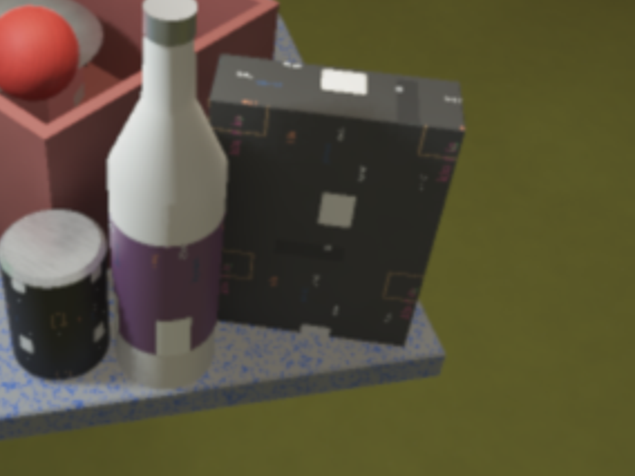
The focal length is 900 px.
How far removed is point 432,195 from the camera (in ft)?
2.015

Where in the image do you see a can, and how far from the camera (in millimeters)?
[57, 293], 590 millimeters

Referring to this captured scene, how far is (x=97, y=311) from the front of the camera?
0.630 m

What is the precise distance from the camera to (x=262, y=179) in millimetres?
613

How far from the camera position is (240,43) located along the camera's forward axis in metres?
0.735

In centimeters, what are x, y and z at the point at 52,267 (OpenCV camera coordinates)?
(-17.8, 2.0, 59.1)

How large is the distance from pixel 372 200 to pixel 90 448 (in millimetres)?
1237

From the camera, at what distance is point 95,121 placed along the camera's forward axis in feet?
2.057

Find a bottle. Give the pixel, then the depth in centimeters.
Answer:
[166,211], 54.1 centimeters

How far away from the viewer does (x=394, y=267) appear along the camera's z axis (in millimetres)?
664

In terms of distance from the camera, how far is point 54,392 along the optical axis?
2.140 feet

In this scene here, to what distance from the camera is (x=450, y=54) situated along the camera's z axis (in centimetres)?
281.5

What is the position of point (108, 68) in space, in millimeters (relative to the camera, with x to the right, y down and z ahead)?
(-223, -180, 931)
